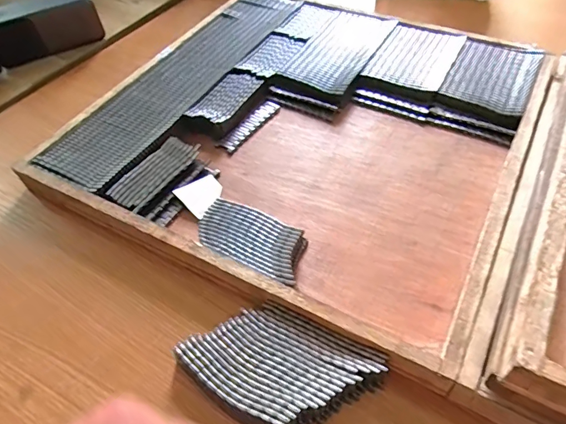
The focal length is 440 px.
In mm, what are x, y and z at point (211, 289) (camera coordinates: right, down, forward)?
(-55, 61, 341)

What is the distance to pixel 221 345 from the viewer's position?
0.291 m

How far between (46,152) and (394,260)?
0.328 metres

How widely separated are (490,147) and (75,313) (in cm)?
38.2

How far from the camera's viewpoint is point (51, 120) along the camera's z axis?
52.4 centimetres

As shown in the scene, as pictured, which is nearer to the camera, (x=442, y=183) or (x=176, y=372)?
(x=176, y=372)

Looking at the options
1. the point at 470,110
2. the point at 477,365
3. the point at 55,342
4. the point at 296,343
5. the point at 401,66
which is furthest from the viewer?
the point at 401,66

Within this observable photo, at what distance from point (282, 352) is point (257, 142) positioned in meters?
0.217

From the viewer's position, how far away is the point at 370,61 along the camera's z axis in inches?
18.82

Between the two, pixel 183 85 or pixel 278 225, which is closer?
pixel 278 225

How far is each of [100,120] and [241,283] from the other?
0.239m

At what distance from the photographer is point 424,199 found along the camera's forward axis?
37.3 centimetres

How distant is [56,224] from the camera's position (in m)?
0.387

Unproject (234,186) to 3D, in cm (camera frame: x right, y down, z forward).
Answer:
(-4.4, -2.3, 39.7)

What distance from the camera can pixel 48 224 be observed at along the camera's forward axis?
15.36 inches

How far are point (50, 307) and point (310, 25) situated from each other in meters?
0.418

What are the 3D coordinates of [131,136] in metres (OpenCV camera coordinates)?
(-0.144, -0.072, 0.421)

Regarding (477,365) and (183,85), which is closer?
(477,365)

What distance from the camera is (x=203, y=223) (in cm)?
34.8

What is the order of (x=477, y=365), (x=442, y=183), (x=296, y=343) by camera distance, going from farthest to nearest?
(x=442, y=183) > (x=296, y=343) > (x=477, y=365)

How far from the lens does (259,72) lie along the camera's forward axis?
475 mm

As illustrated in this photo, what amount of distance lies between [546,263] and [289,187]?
0.215 metres

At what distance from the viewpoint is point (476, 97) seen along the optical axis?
43.1 cm
